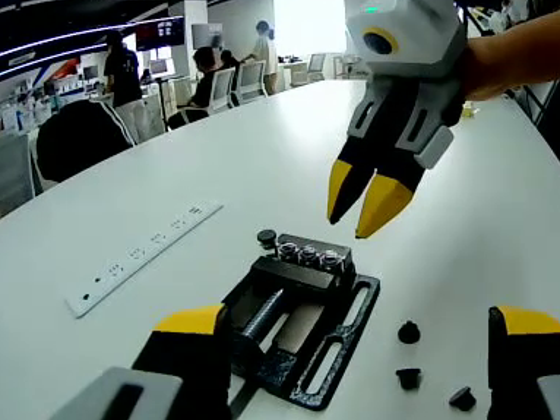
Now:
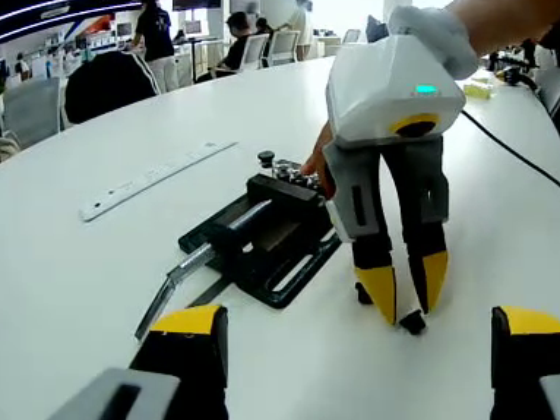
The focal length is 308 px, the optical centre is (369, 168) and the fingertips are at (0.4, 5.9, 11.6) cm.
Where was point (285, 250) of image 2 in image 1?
[311, 346]
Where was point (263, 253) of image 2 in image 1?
[290, 356]
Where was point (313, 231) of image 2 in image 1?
[335, 316]
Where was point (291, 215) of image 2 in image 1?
[308, 303]
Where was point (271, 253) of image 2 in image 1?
[297, 355]
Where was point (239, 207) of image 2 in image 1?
[247, 299]
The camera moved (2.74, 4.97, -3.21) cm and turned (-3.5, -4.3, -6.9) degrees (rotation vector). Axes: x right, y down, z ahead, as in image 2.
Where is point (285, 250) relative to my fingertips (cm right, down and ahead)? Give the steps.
In image 1: (311, 346)
Lens distortion: too large to triangulate
Estimated depth: about 25.6 cm
Right of the camera: about -7.3 cm
Down from the camera: about 7.2 cm
From the fingertips = (right, down, depth) - fingertips = (-7.3, 7.2, 25.6) - (0.4, 5.9, 11.6) = (-7.7, 1.3, 14.0) cm
Between the fingers? no
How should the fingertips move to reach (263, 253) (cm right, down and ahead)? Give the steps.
In image 1: (290, 356)
Lens distortion: too large to triangulate
Estimated depth: about 23.9 cm
Right of the camera: about -8.7 cm
Down from the camera: about 7.1 cm
From the fingertips = (right, down, depth) - fingertips = (-8.7, 7.1, 23.9) - (0.4, 5.9, 11.6) = (-9.1, 1.2, 12.3) cm
Between the fingers? no
